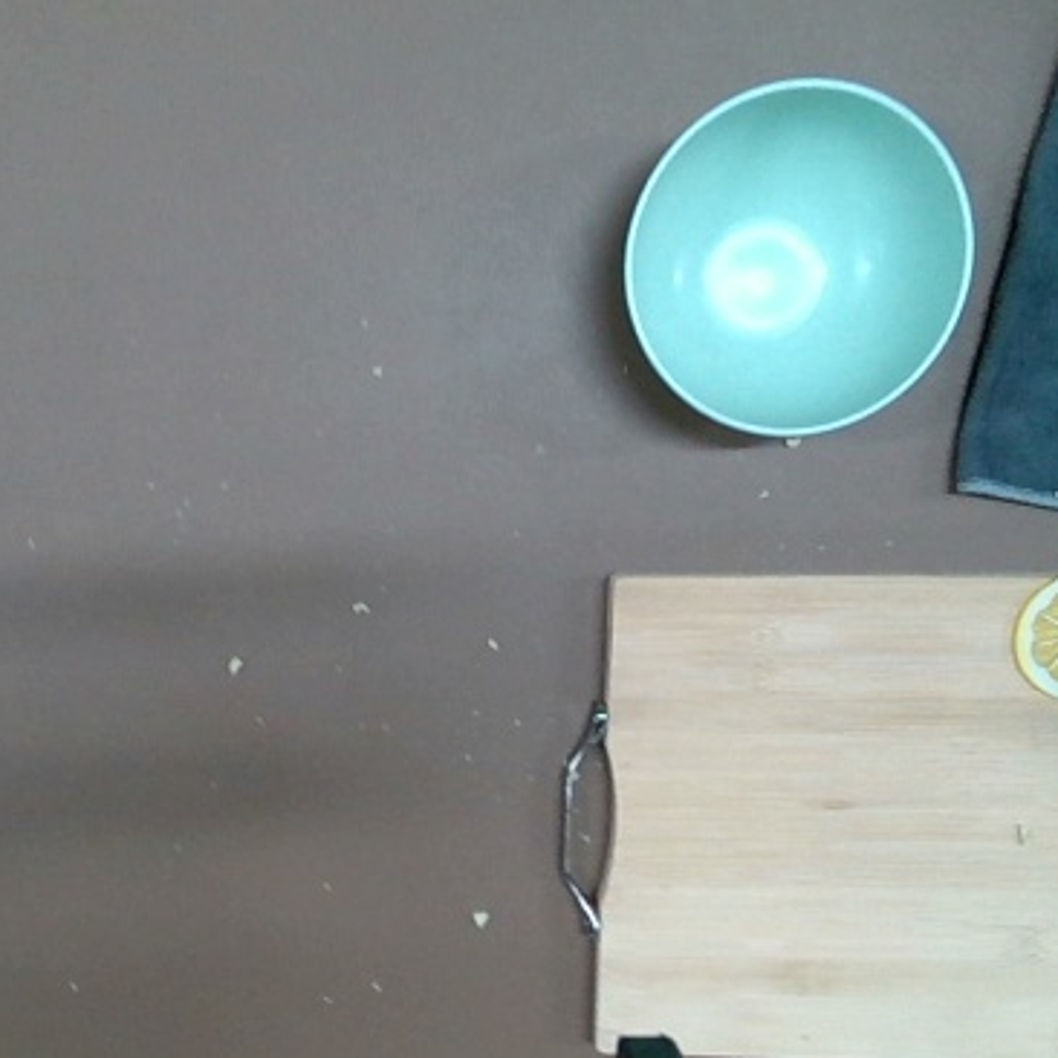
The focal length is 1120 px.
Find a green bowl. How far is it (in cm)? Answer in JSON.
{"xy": [799, 267], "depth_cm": 47.2}
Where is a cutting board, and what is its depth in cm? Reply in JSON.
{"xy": [868, 839], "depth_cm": 51.7}
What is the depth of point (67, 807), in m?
0.551
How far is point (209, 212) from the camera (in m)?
0.493
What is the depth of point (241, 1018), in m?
0.567
